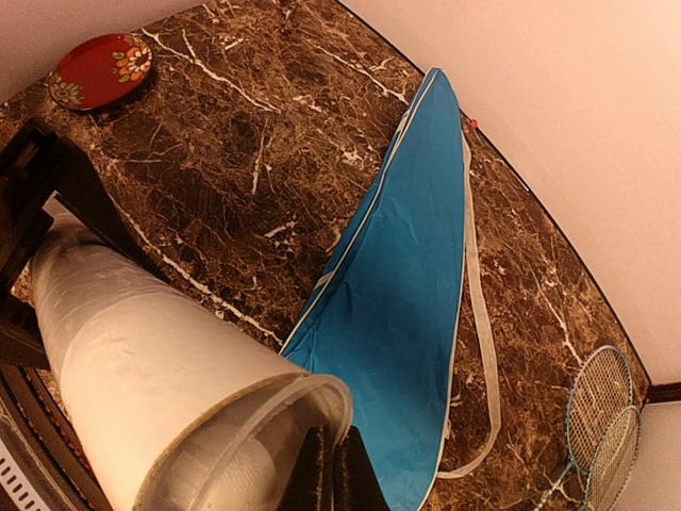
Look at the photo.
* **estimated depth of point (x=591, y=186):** 0.486 m.
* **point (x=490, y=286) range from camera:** 0.466 m.
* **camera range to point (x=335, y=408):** 0.084 m.
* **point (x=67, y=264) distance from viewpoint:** 0.113 m.
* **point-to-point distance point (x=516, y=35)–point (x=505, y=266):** 0.354 m.
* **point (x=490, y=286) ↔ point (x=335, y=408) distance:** 0.439 m.
